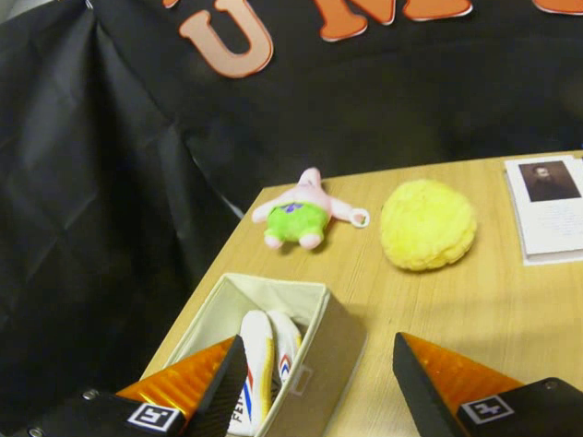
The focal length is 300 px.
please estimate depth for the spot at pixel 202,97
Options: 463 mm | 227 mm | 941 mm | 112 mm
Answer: 941 mm
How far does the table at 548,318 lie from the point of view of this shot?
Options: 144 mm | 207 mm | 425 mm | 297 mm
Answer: 297 mm
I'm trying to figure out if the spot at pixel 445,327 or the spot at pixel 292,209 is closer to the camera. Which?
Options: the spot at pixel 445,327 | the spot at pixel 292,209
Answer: the spot at pixel 445,327
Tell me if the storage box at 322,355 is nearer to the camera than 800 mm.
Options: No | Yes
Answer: Yes
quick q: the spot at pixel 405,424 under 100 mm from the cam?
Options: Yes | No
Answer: No
